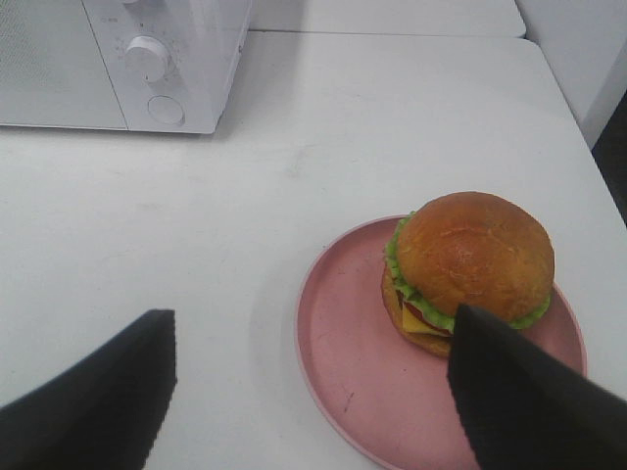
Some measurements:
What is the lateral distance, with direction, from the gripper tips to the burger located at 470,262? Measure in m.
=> right: 0.103 metres
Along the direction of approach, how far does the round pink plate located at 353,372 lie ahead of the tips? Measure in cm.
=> roughly 19.6 centimetres
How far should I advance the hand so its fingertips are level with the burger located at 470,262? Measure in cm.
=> roughly 17.7 centimetres
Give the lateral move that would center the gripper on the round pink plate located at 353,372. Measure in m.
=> right: 0.033 metres
